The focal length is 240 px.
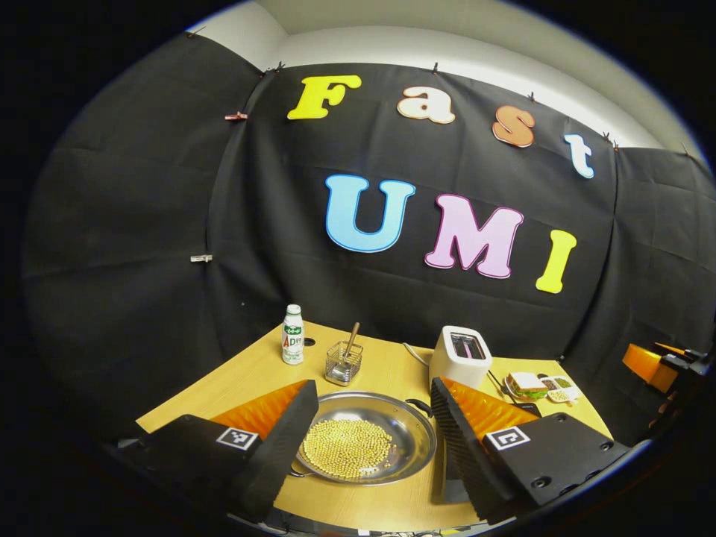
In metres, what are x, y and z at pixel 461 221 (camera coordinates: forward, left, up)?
(0.839, -0.393, 0.206)

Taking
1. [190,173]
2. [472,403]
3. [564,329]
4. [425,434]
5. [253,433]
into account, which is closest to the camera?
[253,433]

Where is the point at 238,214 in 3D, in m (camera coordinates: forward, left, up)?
(0.903, 0.512, 0.261)

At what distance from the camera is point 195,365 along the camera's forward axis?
81.1 cm

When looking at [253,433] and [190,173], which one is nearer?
[253,433]

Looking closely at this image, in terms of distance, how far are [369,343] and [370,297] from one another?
0.714ft

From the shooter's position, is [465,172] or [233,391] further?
[465,172]

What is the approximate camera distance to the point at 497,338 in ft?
2.91

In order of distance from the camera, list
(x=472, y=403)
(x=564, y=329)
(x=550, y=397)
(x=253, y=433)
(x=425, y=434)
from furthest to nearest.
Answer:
(x=564, y=329)
(x=550, y=397)
(x=425, y=434)
(x=472, y=403)
(x=253, y=433)

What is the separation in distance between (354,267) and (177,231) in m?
0.73

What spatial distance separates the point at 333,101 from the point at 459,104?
544 mm

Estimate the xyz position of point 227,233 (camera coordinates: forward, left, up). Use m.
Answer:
(0.907, 0.559, 0.169)

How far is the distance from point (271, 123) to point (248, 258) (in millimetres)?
682

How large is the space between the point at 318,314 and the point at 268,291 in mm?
240

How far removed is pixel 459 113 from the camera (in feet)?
2.42

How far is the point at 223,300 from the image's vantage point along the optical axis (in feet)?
3.05

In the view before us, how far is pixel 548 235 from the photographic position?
0.77 m

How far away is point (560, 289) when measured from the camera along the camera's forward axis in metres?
0.79

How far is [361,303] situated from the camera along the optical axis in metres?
0.96

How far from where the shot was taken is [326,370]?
1.919ft

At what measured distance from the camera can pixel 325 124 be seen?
2.699ft

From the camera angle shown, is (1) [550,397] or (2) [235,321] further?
(2) [235,321]

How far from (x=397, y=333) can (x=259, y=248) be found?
2.311 feet
